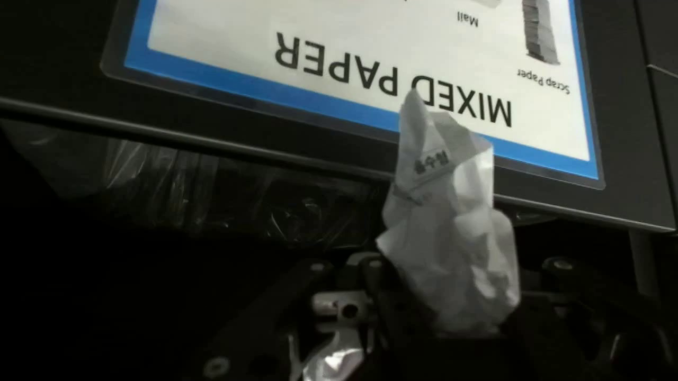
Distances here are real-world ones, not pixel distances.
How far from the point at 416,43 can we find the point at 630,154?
0.597ft

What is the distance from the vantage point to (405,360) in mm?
76

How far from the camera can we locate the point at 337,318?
11.9 centimetres

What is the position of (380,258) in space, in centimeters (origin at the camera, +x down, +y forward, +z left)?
(2.2, 13.1, -1.3)

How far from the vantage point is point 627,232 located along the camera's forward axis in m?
0.296

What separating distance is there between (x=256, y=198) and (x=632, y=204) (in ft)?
1.393

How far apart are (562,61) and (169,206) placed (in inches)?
17.84

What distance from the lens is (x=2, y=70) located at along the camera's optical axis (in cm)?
14.2

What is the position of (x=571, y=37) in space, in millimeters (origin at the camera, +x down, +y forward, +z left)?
(-113, 281, -167)

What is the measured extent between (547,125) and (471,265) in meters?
0.186

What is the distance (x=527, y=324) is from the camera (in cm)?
9.0

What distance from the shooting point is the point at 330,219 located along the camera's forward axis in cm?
58.5

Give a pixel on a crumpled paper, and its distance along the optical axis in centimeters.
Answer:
(439, 223), 11.4 centimeters

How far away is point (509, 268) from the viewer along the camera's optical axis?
4.05 inches

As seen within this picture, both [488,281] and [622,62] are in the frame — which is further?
[622,62]

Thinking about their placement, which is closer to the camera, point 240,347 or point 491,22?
point 240,347

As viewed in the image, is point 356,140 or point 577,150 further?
point 577,150

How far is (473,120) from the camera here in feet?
0.736
